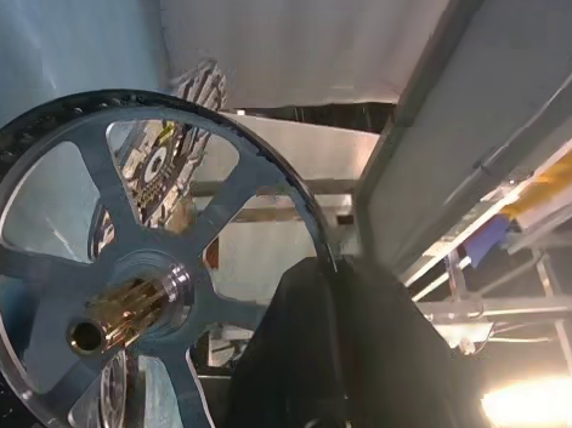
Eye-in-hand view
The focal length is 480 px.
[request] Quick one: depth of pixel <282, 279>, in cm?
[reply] 8.4 centimeters
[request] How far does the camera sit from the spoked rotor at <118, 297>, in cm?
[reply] 9.8 centimeters
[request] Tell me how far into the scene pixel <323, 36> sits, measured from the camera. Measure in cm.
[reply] 86.1 centimeters
